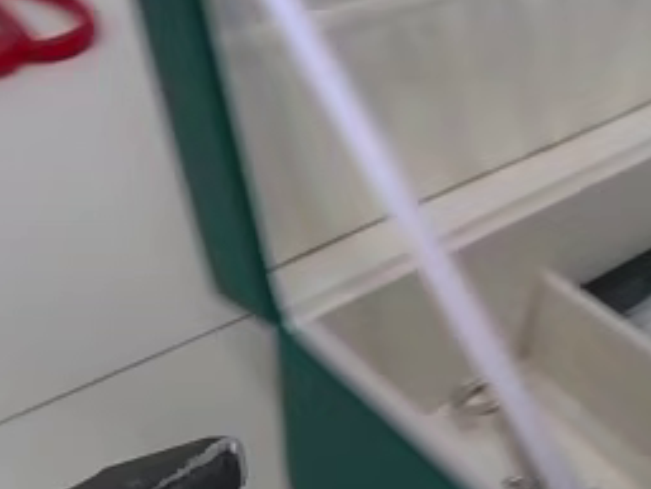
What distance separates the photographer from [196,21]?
7.97 inches

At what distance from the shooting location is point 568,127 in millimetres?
304

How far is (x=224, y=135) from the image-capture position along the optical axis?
21.2 centimetres

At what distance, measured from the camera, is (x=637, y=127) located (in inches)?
12.04

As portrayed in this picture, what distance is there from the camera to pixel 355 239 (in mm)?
252

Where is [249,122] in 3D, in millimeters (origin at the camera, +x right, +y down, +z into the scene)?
(-16, -27, 236)

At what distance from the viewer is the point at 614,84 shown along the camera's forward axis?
311 millimetres

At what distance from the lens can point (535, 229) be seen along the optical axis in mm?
272

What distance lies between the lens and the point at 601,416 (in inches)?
10.54

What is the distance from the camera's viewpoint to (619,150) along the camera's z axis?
29.5 cm
